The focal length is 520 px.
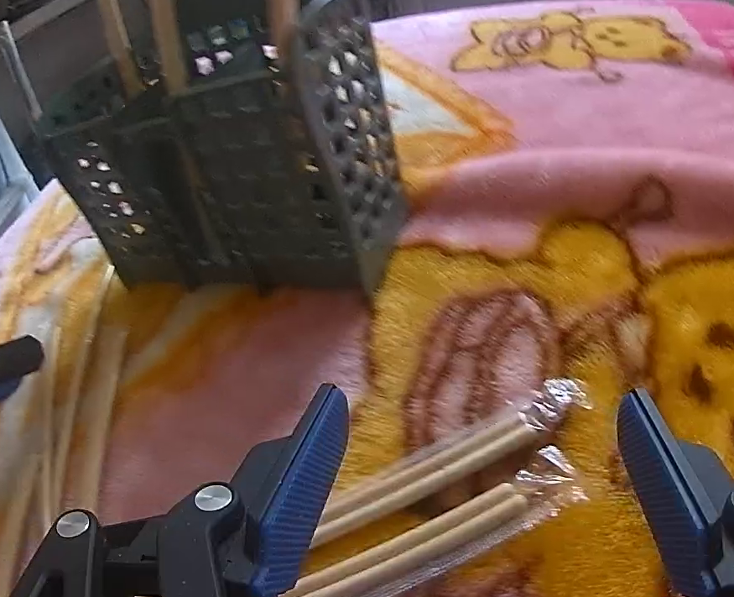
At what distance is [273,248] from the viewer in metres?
0.231

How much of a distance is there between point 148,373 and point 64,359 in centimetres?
8.0

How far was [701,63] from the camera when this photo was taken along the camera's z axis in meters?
0.303

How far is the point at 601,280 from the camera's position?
0.193 meters

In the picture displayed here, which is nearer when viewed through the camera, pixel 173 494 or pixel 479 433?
pixel 479 433

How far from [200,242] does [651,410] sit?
219 millimetres

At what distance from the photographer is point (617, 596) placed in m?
0.112

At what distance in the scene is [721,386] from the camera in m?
0.142

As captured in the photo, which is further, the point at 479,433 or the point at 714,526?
the point at 479,433

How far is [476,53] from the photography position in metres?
0.416

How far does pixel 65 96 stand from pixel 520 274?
0.262 m

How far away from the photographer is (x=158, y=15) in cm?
21.9

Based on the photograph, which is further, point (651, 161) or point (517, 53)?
point (517, 53)

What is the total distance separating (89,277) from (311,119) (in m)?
0.243

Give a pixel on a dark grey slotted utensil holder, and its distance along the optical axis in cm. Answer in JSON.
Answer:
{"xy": [236, 162], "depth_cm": 19.8}

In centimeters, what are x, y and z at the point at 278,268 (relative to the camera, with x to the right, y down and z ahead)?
(-4.2, -1.4, 24.0)

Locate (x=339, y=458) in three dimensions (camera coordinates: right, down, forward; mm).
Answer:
(-7, 36, 114)

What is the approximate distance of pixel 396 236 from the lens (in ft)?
0.821
